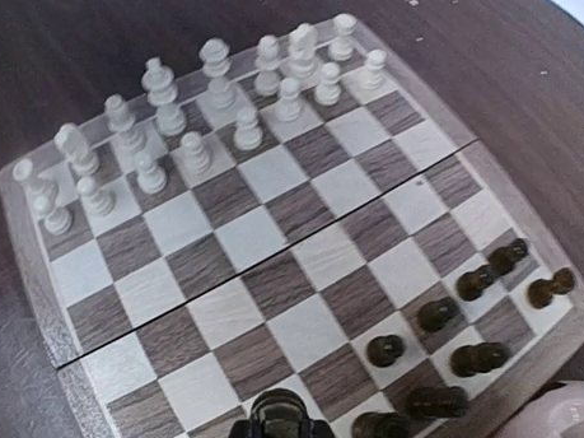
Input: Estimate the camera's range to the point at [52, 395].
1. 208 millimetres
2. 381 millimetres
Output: 1. 208 millimetres
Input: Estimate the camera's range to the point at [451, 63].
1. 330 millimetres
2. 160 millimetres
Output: 1. 330 millimetres
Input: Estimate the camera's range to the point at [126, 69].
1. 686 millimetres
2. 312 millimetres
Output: 2. 312 millimetres
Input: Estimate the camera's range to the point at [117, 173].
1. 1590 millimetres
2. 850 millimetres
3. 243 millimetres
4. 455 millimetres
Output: 3. 243 millimetres
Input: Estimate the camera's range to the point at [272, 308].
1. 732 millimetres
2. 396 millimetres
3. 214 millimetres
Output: 3. 214 millimetres
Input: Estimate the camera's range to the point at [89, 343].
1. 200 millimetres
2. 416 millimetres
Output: 1. 200 millimetres
